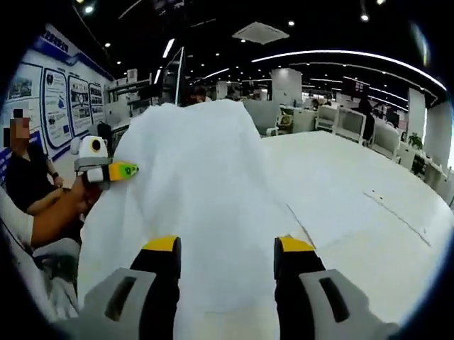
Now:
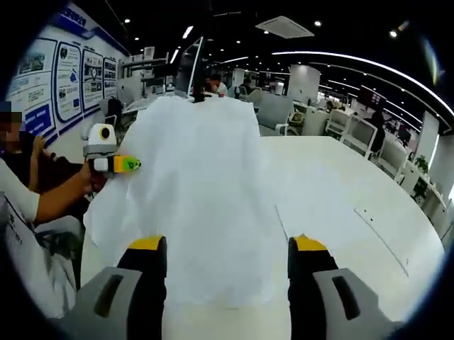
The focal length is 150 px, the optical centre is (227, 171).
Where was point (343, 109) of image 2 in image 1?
[329, 104]
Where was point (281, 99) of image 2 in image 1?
[267, 104]
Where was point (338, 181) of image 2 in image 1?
[340, 169]
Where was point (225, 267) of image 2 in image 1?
[243, 273]
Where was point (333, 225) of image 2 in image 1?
[346, 210]
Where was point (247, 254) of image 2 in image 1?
[265, 255]
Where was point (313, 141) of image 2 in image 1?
[307, 136]
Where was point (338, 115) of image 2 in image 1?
[324, 110]
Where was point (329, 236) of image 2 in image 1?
[345, 221]
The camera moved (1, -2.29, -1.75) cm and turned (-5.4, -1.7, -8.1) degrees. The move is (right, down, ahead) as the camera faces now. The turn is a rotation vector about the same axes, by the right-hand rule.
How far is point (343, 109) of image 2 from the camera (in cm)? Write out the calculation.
Match in image 1: (329, 104)
Lens distortion: too large to triangulate
Estimated depth ≈ 255.4 cm
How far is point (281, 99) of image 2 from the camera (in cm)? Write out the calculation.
Match in image 1: (267, 104)
Lens distortion: too large to triangulate
Estimated depth ≈ 171.8 cm
